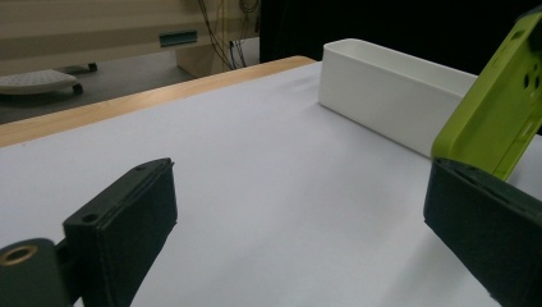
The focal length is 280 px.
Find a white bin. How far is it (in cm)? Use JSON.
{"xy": [394, 91], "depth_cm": 36.2}
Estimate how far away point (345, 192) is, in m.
0.304
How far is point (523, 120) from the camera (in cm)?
22.3
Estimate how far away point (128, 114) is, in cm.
38.8
